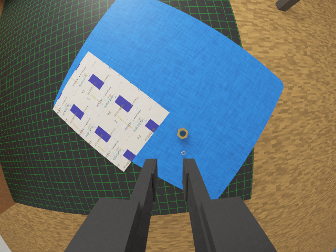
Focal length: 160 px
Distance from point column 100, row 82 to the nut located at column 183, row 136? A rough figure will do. 0.27 metres
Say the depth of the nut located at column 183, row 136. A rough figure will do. 0.41 metres
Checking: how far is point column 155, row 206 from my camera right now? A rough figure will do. 0.45 metres
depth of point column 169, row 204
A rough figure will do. 0.45 metres
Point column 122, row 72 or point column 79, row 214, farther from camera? point column 79, row 214
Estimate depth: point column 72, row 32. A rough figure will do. 0.38 metres
